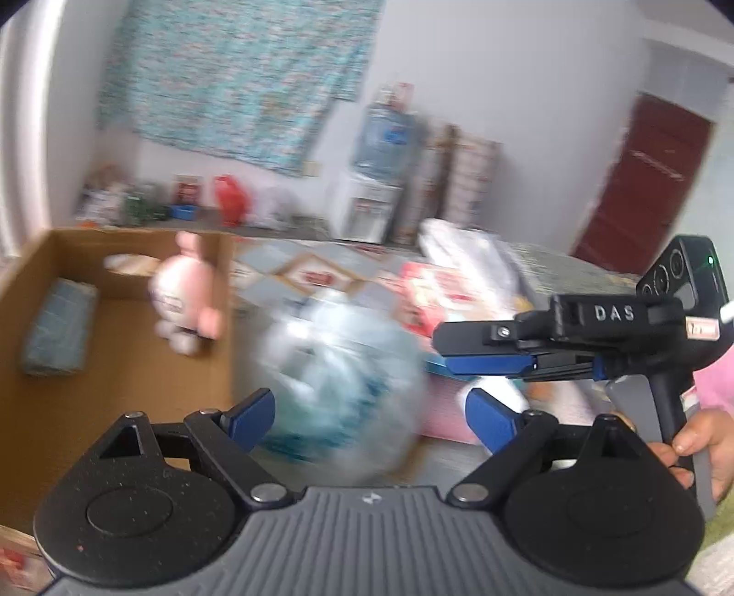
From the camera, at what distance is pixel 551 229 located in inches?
91.70

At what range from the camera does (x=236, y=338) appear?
0.319 metres

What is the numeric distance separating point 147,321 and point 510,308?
56.8 centimetres

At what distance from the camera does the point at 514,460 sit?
2.81 inches

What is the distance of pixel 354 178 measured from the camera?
1.627 m

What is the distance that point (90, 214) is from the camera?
115.5 cm

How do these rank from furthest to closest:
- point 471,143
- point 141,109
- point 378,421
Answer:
point 471,143
point 141,109
point 378,421

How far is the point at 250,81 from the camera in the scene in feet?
4.307

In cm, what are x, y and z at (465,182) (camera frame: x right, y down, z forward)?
(53.5, -72.8, 178.3)

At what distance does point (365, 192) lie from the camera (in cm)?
165.1

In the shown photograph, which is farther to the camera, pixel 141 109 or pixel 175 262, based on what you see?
pixel 141 109

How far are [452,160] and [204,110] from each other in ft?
4.425

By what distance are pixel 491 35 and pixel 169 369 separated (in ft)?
6.982

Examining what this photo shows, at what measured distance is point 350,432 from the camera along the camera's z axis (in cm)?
27.9

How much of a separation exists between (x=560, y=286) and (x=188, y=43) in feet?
5.947

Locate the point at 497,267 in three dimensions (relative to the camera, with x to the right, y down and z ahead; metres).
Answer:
(0.267, -0.094, 0.682)

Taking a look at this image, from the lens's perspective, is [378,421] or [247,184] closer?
[378,421]

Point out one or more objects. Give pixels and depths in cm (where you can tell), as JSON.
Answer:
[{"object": "folded grey-blue cloth", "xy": [59, 330]}, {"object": "pink plush toy", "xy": [188, 298], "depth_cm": 34.3}, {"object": "cardboard box", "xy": [114, 357], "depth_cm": 32.8}]
